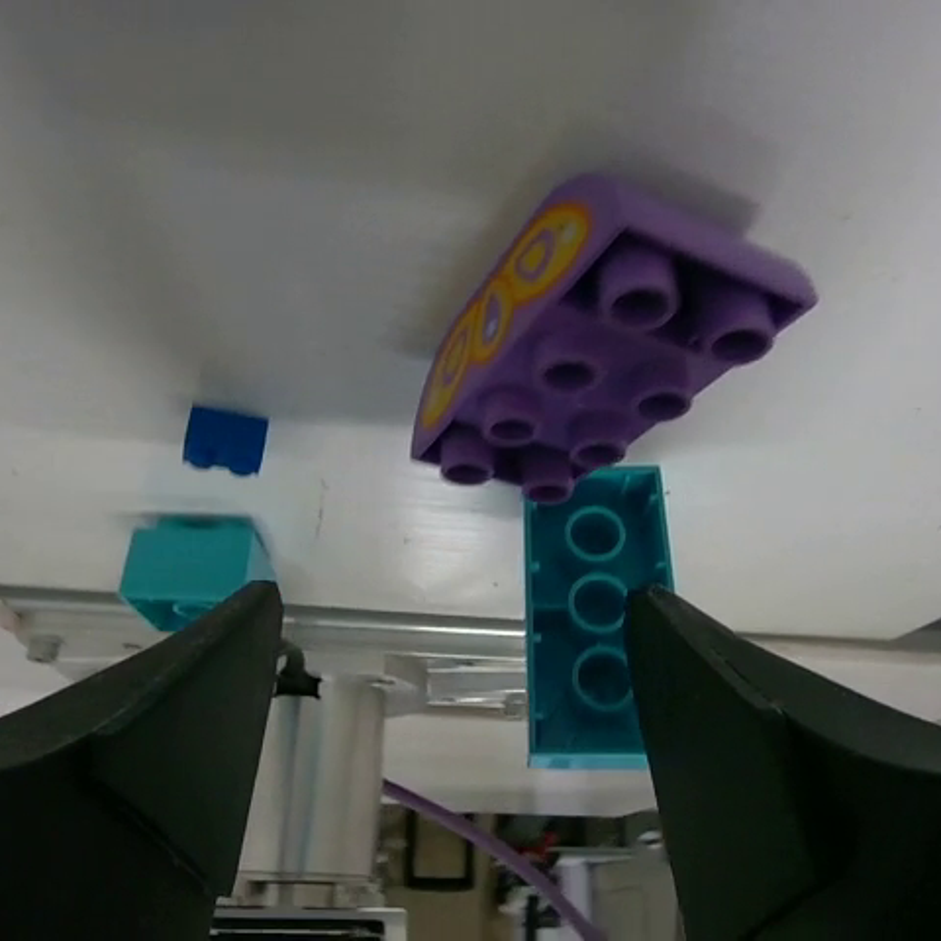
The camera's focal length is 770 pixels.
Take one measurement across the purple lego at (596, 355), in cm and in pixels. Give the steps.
Actual size ≈ 3.5 cm
Endpoints: (490, 277), (679, 416)
Size in pixels = √((679 − 490)² + (416 − 277)²) = 235 px
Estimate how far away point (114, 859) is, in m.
0.075
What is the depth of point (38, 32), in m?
0.087
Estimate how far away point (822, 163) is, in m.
0.102
